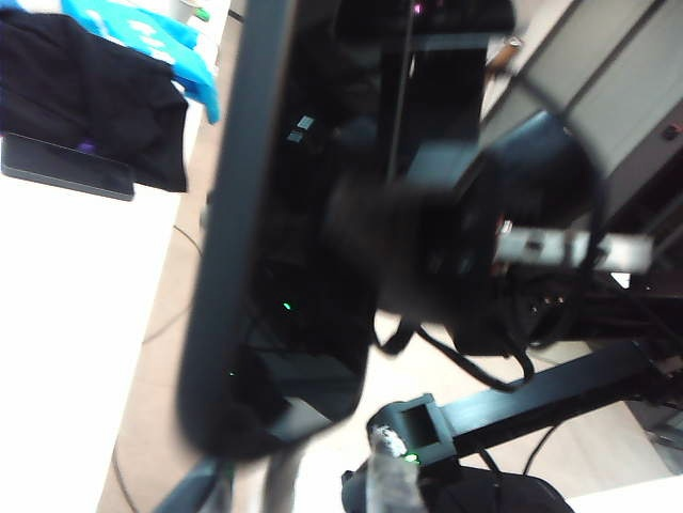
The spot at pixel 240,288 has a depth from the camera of 0.080 m.
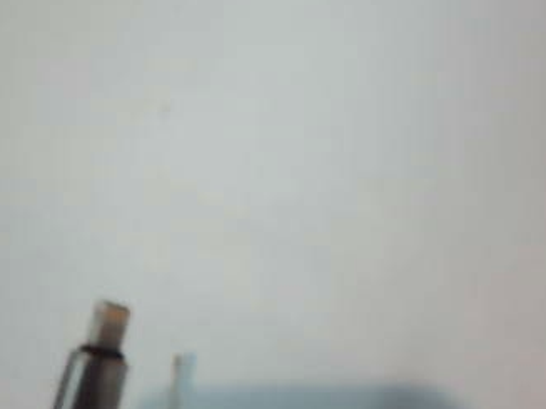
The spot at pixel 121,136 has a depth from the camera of 0.201 m.
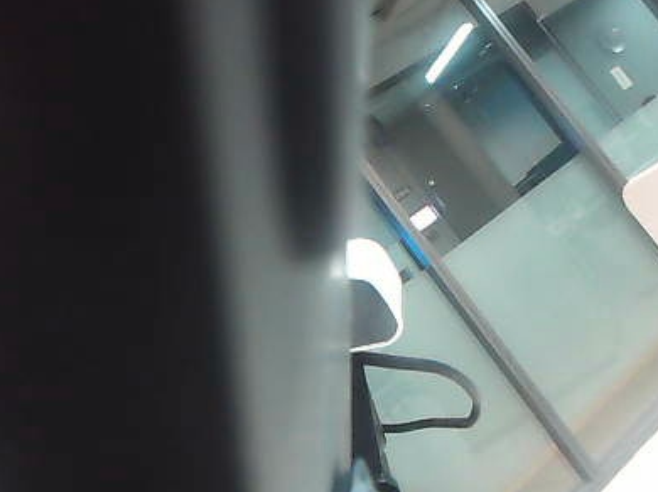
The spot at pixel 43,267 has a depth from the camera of 0.064 m.
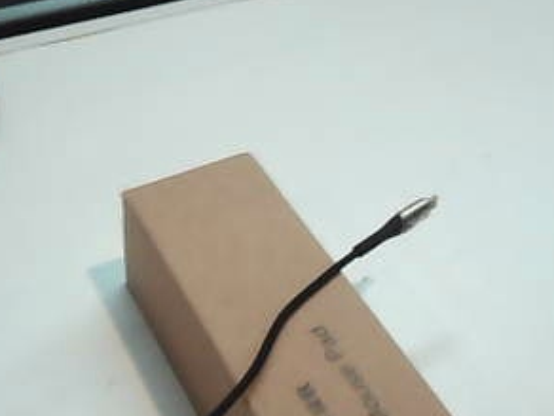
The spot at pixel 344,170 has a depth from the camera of 0.498 m.
